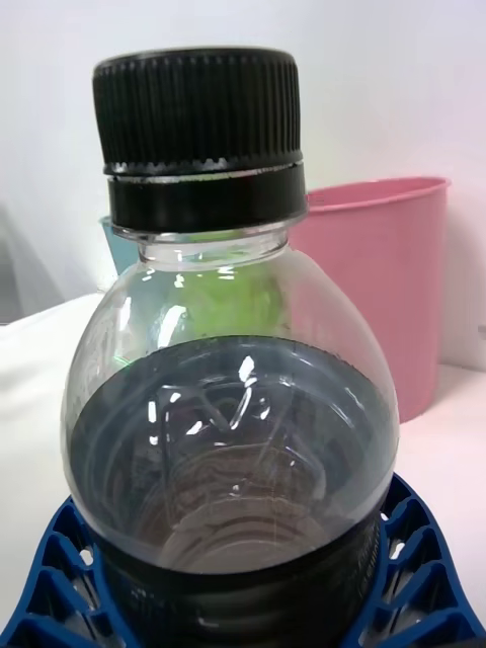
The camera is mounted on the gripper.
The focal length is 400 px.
(1) Any idea how far the pink bin located at (390, 293) is from the point at (39, 425)?
(A) 71.5 centimeters (B) 44.8 centimeters (C) 114.2 centimeters
Solution: (B) 44.8 centimeters
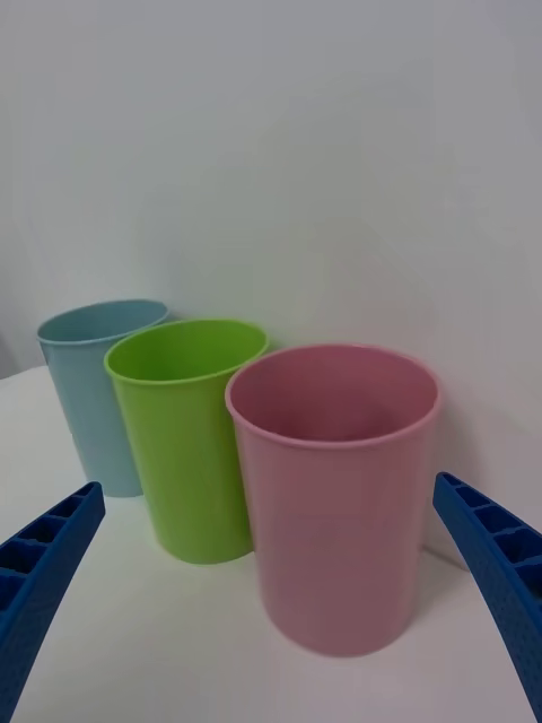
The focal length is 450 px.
(2) Any idea how far the point at (226, 3) is from the pink bin located at (339, 497)?
(A) 30.0 centimeters (B) 20.8 centimeters (C) 43.3 centimeters (D) 14.4 centimeters
Solution: (C) 43.3 centimeters
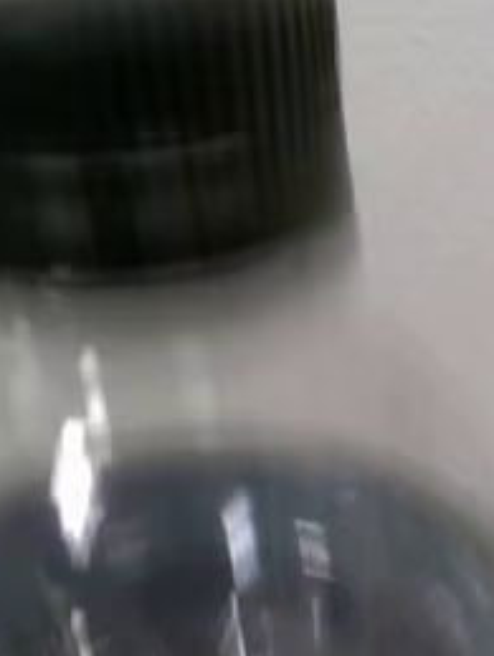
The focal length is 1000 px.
(3) Any idea how far the point at (477, 292) is from the point at (475, 391)?
Solution: 2.2 centimeters.
